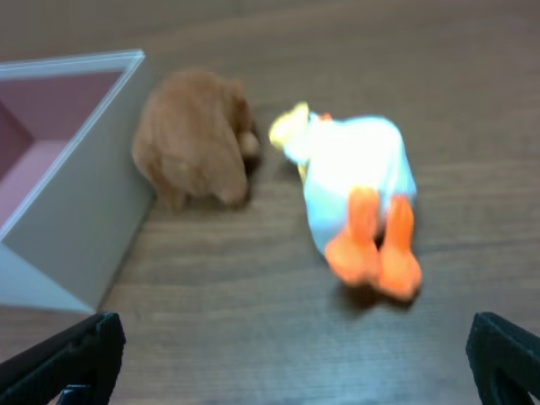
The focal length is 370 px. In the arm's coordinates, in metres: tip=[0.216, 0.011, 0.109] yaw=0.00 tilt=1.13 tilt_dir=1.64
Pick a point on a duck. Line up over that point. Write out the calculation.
Duck: at (347, 152)
Spot straight below the gripper: below the picture
Error right in the picture ≈ 0.024 m
Error up in the picture ≈ 0.129 m
Picture right, in the arm's axes = (cos(yaw), sin(yaw)) = (cos(0.00), sin(0.00)) = (1.000, 0.000)
Picture up, in the arm's axes = (-sin(yaw), cos(yaw)) = (0.000, 1.000)
Move = error right × picture right + error up × picture up = 0.024 × (1.000, 0.000) + 0.129 × (0.000, 1.000) = (0.024, 0.129) m
Goal = tip + move = (0.216, 0.011) + (0.024, 0.129) = (0.240, 0.140) m
Distance to move = √(0.024² + 0.129²) = 0.131 m
Lined up already (within 0.02 m)? 0.131 ≥ 0.02, so no
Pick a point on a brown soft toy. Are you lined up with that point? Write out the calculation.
Brown soft toy: at (195, 141)
Spot straight below the gripper: below the picture
Error right in the picture ≈ -0.081 m
Error up in the picture ≈ 0.167 m
Picture right, in the arm's axes = (cos(yaw), sin(yaw)) = (cos(0.00), sin(0.00)) = (1.000, 0.000)
Picture up, in the arm's axes = (-sin(yaw), cos(yaw)) = (0.000, 1.000)
Move = error right × picture right + error up × picture up = -0.081 × (1.000, 0.000) + 0.167 × (0.000, 1.000) = (-0.081, 0.167) m
Goal = tip + move = (0.216, 0.011) + (-0.081, 0.167) = (0.135, 0.178) m
Distance to move = √((-0.081)² + 0.167²) = 0.186 m
Lined up (within 0.02 m)? 0.186 ≥ 0.02, so no
